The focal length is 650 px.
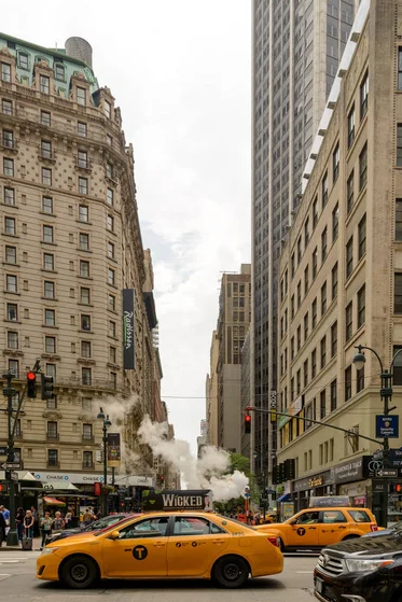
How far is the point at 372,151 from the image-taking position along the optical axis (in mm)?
32315

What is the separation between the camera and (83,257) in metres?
65.1

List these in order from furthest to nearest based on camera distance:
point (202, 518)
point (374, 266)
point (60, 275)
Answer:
point (60, 275) → point (374, 266) → point (202, 518)

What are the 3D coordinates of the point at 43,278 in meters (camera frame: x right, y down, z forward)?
(-15.08, -2.17, 62.19)

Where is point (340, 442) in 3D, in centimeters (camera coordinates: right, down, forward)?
(817, 830, 3808)

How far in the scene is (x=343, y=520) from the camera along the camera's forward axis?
20.8 metres

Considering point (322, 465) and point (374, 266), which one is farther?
point (322, 465)

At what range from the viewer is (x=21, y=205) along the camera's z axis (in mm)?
61610

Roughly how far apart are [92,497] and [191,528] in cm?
4635

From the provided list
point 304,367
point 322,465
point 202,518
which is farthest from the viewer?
point 304,367

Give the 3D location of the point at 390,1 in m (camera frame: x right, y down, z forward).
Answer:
(9.61, -15.18, 32.82)

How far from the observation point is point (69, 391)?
61.9 metres

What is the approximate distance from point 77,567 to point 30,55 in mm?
64104

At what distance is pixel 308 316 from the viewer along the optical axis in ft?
166

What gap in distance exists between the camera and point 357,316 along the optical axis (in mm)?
34496

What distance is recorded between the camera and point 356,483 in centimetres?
3415

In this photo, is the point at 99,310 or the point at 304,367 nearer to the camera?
the point at 304,367

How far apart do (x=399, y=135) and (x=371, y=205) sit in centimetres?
395

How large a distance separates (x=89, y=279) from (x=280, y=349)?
21.3 meters

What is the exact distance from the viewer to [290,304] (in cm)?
6225

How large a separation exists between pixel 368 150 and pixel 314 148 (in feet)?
66.0

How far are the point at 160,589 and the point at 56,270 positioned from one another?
175ft
